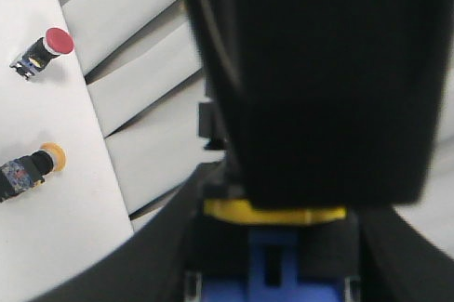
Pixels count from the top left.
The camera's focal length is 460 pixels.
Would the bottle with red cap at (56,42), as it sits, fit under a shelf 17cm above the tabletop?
Yes.

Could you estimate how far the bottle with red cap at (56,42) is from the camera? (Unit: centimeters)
59.5

